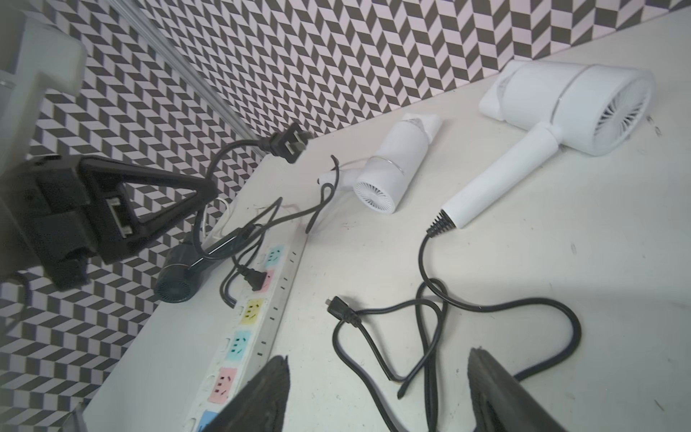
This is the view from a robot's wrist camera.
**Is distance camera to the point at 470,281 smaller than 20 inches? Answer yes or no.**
yes

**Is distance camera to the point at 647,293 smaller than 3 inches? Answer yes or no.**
no

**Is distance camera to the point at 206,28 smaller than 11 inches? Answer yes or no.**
no

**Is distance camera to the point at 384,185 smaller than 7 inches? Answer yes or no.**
no

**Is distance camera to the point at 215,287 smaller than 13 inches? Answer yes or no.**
no

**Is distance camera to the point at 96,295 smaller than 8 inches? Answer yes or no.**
no

